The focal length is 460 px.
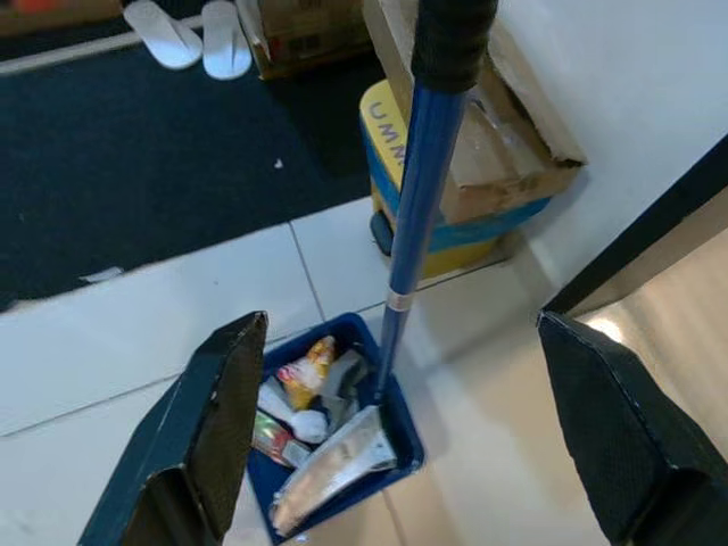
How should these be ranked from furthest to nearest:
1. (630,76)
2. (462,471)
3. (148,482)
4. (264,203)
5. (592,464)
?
1. (264,203)
2. (462,471)
3. (630,76)
4. (592,464)
5. (148,482)

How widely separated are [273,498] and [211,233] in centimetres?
47.6

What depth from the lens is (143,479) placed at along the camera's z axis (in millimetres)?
63

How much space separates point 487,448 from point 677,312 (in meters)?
0.431

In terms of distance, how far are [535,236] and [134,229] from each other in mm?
734

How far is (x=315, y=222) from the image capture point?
0.877m

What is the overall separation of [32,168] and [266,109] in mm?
488

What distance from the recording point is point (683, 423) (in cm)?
7.1

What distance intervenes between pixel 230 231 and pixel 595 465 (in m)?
0.847

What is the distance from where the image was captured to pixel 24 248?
0.859m

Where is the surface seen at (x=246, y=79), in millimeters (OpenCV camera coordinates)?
(-268, -423, 1011)

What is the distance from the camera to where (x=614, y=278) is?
0.649 metres

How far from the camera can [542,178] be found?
53.4 cm

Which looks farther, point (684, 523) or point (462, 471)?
point (462, 471)

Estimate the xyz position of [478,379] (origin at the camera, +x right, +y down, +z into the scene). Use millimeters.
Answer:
(187, 185, 775)

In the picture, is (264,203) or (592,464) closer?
(592,464)

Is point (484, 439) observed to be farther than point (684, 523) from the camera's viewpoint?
Yes

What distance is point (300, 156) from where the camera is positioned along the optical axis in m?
0.930

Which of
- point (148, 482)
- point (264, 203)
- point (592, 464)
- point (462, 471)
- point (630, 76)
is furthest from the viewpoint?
point (264, 203)

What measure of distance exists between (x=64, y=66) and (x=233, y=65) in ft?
1.285

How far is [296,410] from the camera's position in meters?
0.734

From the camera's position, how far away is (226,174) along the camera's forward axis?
914mm

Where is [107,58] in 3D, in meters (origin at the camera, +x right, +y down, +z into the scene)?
(-0.597, -0.486, 1.043)
